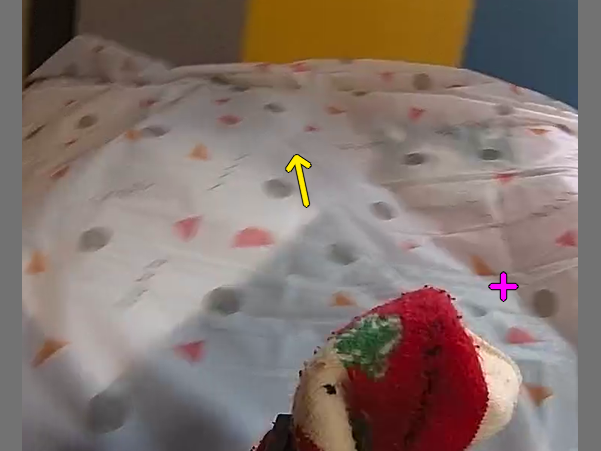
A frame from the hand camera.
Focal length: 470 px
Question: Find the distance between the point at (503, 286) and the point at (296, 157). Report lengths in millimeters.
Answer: 279

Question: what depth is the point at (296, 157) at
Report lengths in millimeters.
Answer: 553

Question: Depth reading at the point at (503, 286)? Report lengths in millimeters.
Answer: 460

